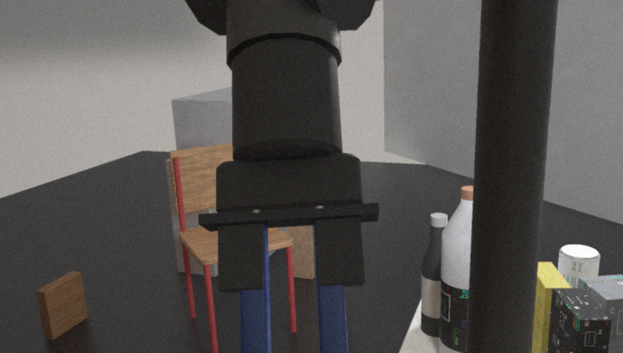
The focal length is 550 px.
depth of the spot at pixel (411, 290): 290 cm
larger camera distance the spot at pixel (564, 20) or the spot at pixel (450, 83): The spot at pixel (450, 83)
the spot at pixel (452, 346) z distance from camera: 91 cm
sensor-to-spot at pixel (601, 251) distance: 328 cm
